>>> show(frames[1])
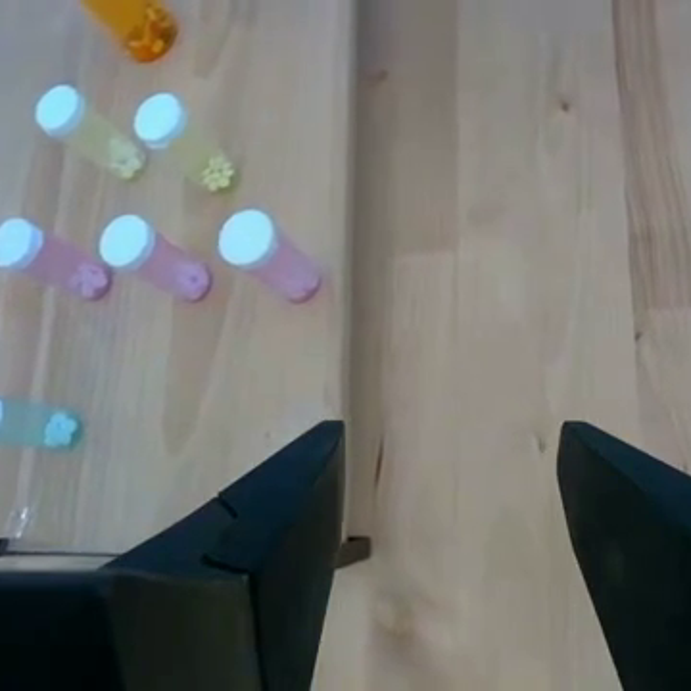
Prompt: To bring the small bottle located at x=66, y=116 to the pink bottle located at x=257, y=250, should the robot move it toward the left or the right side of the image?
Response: right

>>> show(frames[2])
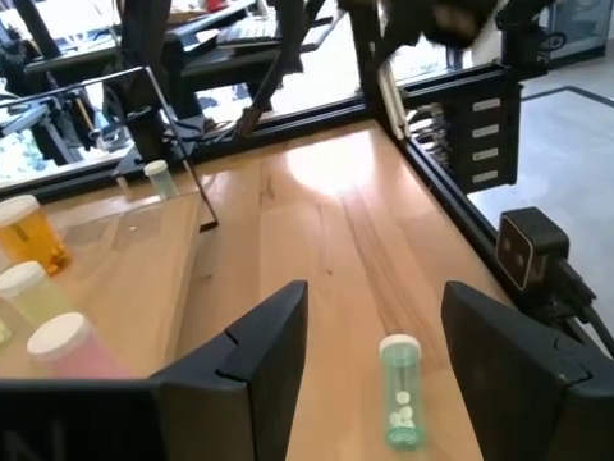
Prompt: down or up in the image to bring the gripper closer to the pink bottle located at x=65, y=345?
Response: down

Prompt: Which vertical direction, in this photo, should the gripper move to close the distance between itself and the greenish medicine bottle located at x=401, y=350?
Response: down

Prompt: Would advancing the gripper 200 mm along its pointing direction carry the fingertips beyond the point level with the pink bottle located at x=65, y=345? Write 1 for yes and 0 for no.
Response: 1

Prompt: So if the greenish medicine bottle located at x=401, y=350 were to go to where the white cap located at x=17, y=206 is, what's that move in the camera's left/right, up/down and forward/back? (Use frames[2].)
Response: left: 319 mm, up: 97 mm and forward: 96 mm

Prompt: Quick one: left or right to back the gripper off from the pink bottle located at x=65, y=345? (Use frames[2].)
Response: right

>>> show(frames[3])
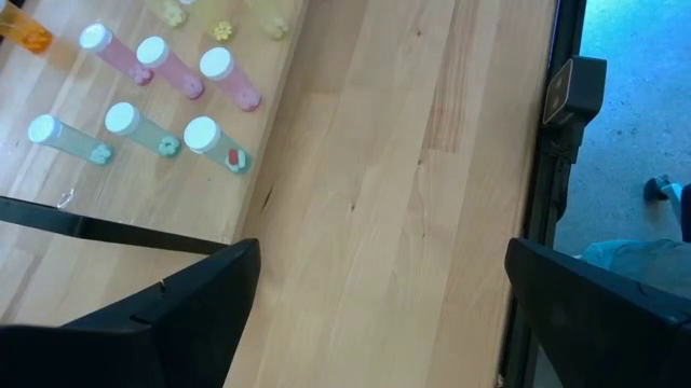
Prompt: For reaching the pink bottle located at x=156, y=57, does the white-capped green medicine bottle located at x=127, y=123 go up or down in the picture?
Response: up

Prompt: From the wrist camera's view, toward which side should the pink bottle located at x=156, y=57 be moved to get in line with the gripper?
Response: right

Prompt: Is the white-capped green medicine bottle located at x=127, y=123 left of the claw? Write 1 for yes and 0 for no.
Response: 1

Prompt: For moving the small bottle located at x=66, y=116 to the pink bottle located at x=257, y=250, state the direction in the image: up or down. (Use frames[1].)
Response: down

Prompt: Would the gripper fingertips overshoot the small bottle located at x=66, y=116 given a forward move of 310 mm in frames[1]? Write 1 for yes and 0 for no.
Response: 1

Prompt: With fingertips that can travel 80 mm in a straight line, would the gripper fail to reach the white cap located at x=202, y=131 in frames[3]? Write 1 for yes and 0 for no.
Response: 1

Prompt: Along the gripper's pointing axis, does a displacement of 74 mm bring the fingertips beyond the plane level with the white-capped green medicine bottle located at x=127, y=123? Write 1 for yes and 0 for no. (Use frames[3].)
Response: 0

